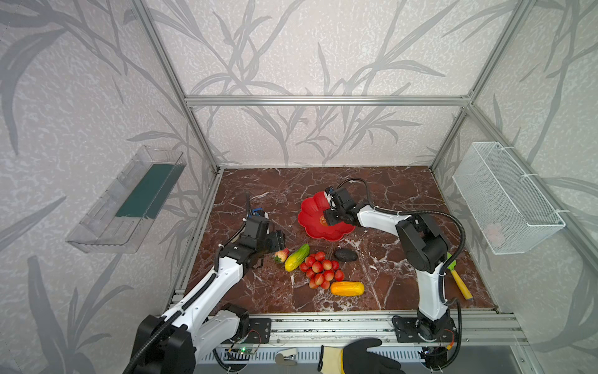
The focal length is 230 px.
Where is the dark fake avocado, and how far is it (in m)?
(344, 255), 0.874 m
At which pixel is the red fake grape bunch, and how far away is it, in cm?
(319, 272), 83.1 cm
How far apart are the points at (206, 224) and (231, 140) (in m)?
0.421
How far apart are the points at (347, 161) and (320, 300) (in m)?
0.715
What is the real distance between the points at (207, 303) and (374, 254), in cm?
65.3
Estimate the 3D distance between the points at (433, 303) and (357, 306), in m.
0.278
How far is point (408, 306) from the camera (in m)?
0.807
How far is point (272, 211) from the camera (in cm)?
106.0
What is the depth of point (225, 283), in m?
0.522
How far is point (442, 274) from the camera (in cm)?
57.0
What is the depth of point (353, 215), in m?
0.744
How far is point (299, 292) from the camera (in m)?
0.837
